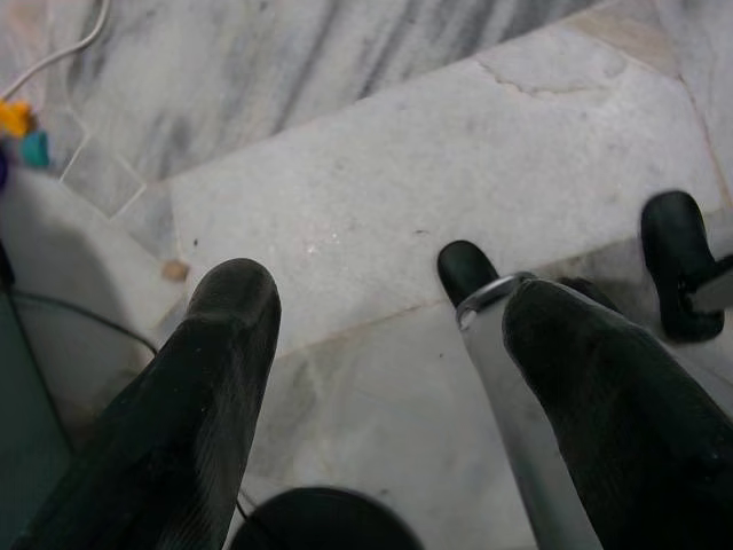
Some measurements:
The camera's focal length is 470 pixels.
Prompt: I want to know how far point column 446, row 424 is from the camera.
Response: 652 millimeters

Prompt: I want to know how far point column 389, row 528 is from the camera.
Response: 675 millimeters

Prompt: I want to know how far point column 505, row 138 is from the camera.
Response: 606 millimeters

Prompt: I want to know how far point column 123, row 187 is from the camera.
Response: 669 millimeters

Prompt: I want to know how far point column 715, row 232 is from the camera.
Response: 588 millimeters

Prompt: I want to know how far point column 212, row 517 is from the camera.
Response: 66 millimeters

